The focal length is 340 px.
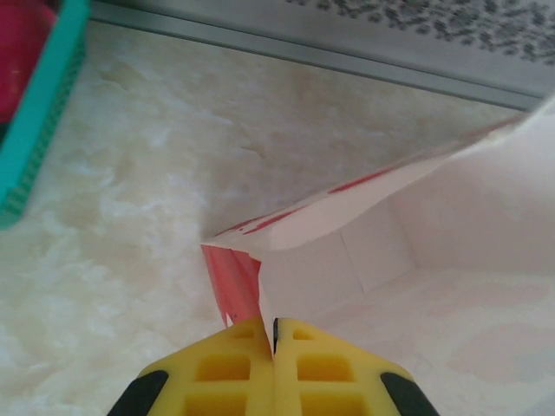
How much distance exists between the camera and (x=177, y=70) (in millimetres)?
358

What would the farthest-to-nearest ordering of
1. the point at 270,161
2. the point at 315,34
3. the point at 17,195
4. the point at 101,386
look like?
the point at 315,34, the point at 270,161, the point at 101,386, the point at 17,195

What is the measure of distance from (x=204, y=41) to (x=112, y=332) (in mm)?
314

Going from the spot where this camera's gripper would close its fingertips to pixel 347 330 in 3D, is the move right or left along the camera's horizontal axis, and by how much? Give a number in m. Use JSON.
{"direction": "right", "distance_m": 0.063}

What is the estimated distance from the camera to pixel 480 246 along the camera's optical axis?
0.279 m

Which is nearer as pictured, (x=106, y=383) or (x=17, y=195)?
(x=17, y=195)

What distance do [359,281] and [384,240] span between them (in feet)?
0.166

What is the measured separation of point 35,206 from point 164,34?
0.222 meters

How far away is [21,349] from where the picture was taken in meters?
0.284

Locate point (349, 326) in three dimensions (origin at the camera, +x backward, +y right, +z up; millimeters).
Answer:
(-291, 66, -99)

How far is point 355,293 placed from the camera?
0.338 m

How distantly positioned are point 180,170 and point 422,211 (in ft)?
0.777

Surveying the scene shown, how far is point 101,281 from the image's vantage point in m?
0.306

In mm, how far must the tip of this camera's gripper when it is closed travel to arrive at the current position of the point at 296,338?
15

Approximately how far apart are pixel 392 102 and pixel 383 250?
180mm

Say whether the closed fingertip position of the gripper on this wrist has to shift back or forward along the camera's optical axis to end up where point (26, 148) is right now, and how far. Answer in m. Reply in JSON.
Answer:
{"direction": "forward", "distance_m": 0.122}

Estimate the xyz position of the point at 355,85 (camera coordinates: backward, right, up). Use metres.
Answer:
(-0.399, 0.098, 0.147)

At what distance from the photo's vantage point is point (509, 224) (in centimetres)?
25.1

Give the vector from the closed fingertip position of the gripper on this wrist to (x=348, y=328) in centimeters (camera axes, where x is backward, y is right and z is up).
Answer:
(-19.5, 6.4, -6.6)

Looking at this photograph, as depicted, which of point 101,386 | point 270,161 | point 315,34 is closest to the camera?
point 101,386

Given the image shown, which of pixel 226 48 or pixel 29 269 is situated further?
pixel 226 48

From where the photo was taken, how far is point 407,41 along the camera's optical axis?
39.9 cm

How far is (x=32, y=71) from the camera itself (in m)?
0.253

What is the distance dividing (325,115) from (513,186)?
204 mm

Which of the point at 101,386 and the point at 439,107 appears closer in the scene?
the point at 101,386

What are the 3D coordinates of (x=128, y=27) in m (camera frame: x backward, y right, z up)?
(-0.361, -0.153, 0.196)

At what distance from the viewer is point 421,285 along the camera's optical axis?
12.38 inches
